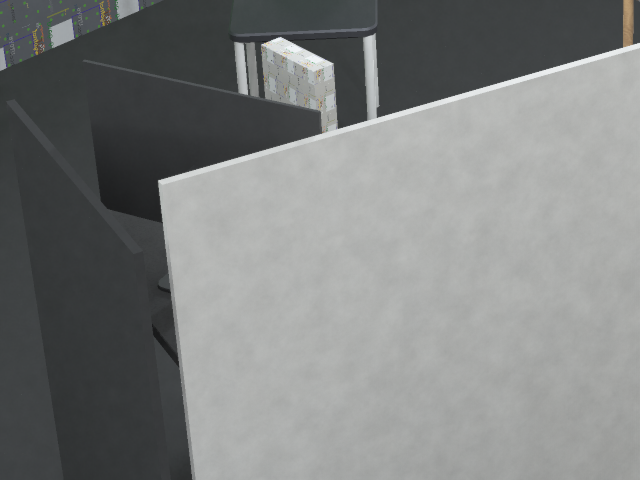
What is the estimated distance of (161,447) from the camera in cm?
439.3

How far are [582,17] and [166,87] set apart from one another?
3.212 m

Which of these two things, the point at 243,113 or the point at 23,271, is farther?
the point at 23,271

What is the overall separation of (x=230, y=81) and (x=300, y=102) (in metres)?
2.255

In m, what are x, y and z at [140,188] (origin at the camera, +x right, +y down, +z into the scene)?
(-0.381, -0.109, 4.592)

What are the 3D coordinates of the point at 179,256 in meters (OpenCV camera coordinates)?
(-0.273, 0.032, 4.204)

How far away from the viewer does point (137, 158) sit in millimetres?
4554

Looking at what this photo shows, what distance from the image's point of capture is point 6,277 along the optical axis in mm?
6131

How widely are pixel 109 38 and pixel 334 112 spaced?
2715mm

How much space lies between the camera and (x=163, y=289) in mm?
4585

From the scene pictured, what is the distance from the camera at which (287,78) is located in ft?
16.020

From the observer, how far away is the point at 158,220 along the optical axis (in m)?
4.610

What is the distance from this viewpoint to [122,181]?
15.125 feet

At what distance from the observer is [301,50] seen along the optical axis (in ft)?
16.015

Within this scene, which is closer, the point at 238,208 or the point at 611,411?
the point at 238,208

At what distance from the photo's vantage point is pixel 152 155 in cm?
452.7

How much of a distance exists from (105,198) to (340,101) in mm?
2360

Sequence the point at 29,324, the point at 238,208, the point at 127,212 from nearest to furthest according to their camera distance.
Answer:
the point at 238,208
the point at 127,212
the point at 29,324

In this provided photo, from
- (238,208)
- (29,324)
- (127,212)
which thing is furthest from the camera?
(29,324)

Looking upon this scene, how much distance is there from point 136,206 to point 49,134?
230.3 centimetres

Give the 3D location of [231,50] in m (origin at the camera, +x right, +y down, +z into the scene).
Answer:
(-0.299, -0.640, 7.307)

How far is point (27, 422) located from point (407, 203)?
1.546 metres
